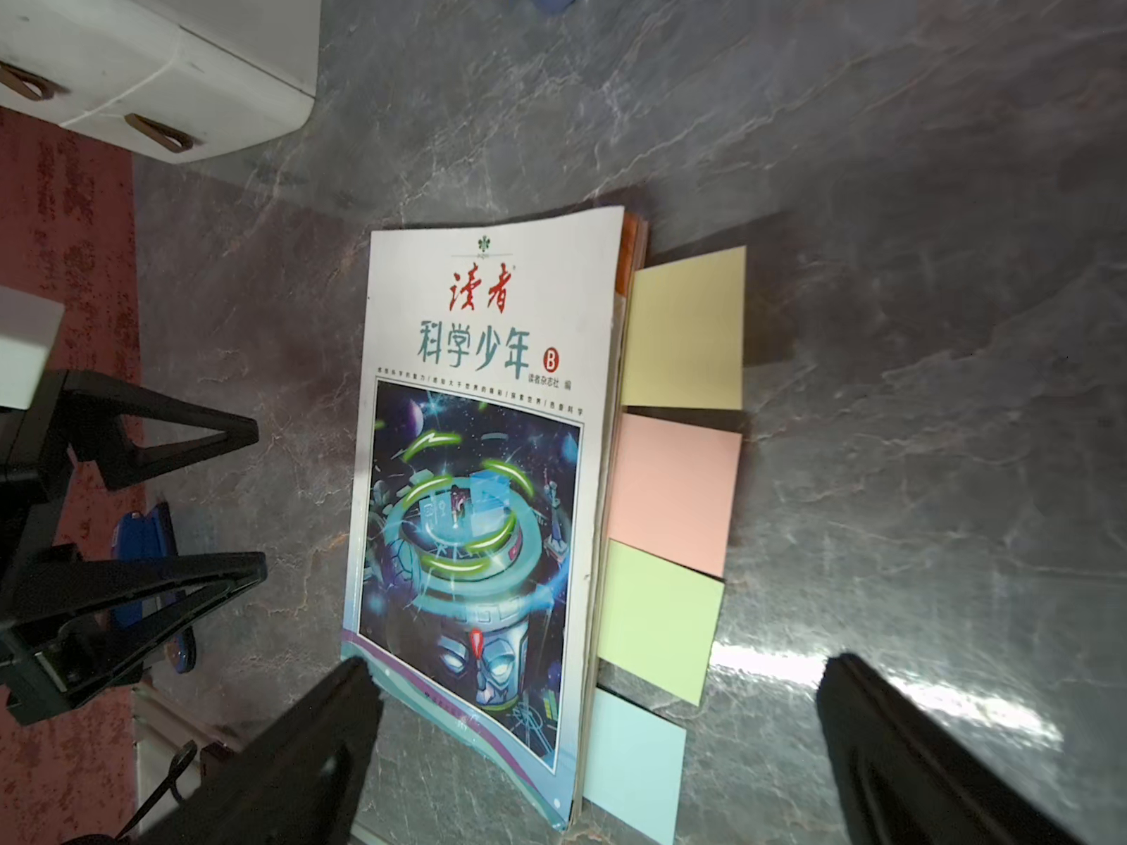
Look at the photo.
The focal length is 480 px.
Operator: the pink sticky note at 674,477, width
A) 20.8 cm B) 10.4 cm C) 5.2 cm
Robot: C) 5.2 cm
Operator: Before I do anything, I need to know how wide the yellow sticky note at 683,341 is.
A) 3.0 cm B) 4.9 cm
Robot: B) 4.9 cm
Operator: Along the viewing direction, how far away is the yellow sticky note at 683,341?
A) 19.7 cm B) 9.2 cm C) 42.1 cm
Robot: A) 19.7 cm
